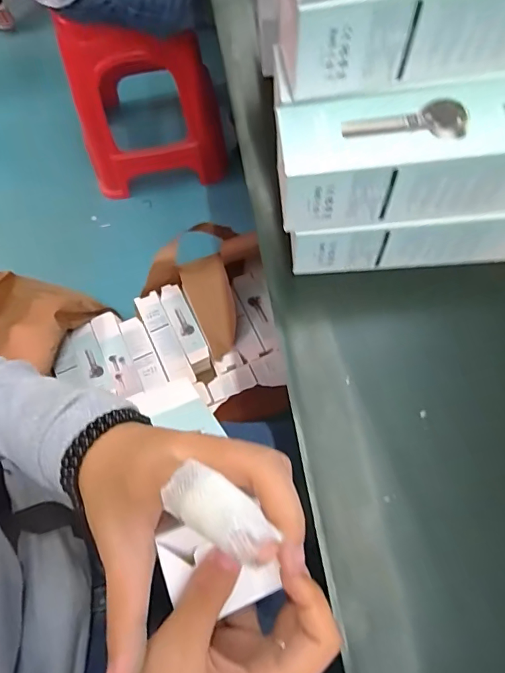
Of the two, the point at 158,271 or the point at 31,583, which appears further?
the point at 158,271

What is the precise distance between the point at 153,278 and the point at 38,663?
0.90 metres

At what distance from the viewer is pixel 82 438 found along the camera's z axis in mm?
239

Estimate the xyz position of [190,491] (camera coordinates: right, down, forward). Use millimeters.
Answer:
(-22, 55, 160)

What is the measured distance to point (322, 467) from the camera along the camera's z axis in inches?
12.86

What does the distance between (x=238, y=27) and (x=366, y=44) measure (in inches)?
12.21

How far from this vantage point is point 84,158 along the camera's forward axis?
1.82 meters

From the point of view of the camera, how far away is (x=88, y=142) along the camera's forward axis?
3.977ft

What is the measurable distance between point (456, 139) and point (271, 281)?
17.4 cm

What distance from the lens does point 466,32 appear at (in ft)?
0.89

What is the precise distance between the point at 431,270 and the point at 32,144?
1871 millimetres

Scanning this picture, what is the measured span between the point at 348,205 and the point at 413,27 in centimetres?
10.5

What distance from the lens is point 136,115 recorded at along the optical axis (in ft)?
5.06

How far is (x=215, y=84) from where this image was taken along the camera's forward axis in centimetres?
150.6

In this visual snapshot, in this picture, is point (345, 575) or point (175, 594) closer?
point (175, 594)

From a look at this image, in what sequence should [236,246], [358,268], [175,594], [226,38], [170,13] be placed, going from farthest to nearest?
[236,246] > [170,13] > [226,38] > [358,268] > [175,594]

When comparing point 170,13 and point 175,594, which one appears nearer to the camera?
point 175,594

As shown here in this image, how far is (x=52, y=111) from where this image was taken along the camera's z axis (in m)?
1.69

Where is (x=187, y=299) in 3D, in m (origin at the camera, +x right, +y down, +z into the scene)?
(-0.163, -0.093, 1.124)

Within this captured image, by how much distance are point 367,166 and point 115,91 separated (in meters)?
1.51

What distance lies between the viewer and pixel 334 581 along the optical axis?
0.30 metres

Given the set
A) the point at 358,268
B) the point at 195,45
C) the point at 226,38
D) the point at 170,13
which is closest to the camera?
the point at 358,268

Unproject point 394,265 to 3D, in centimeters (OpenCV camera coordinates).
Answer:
(11.9, -5.9, 37.8)
